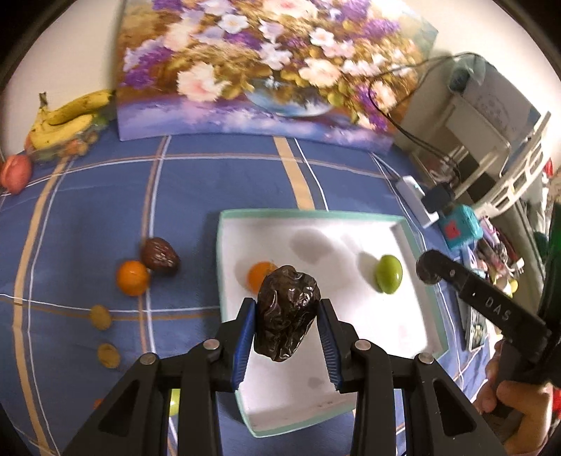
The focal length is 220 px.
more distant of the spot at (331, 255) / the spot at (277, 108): The spot at (277, 108).
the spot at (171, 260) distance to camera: 19.5 cm.
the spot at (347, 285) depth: 25.8 cm.
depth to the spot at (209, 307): 20.3 cm.
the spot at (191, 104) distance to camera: 27.4 cm.
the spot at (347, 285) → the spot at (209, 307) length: 16.5 cm.
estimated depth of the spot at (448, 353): 25.1 cm.
